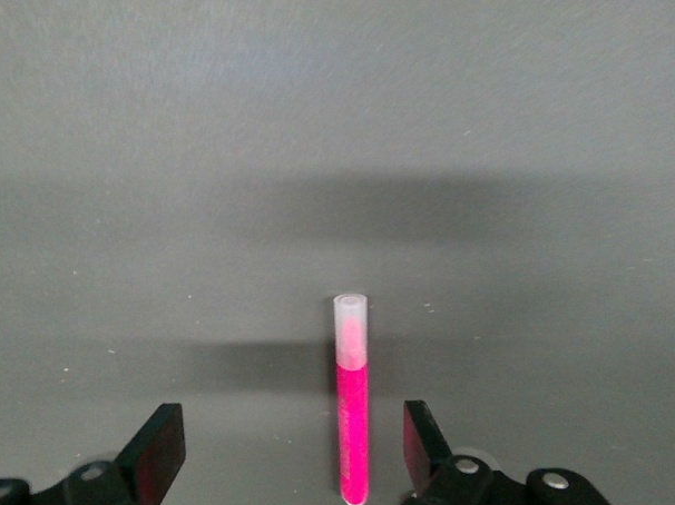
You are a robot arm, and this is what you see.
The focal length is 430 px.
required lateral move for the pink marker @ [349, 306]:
Right.
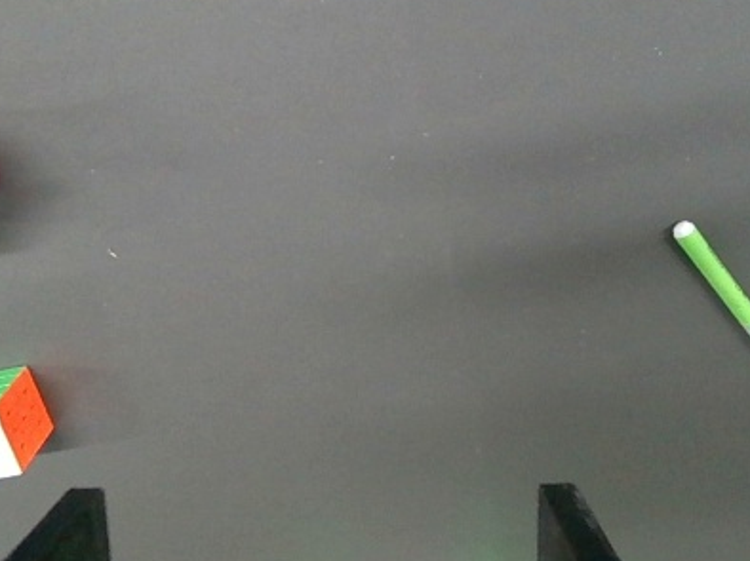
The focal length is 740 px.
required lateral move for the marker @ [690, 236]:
Right.
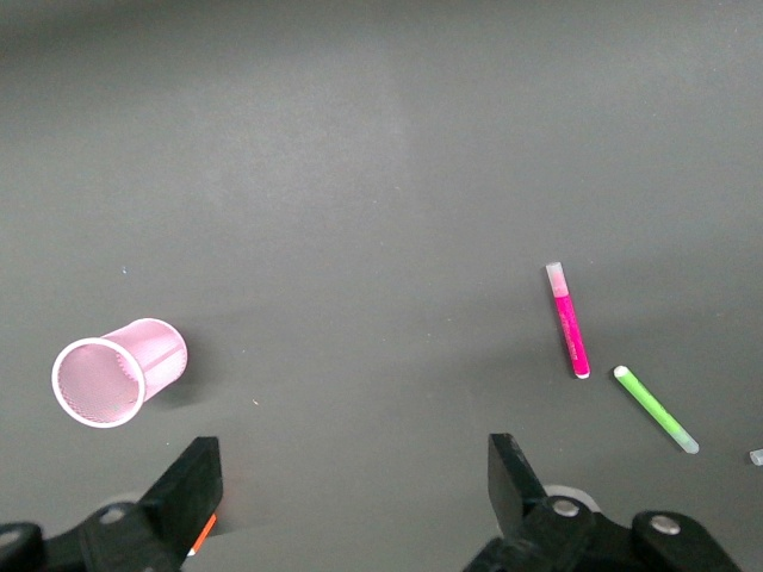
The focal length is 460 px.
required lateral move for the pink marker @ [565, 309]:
Right.
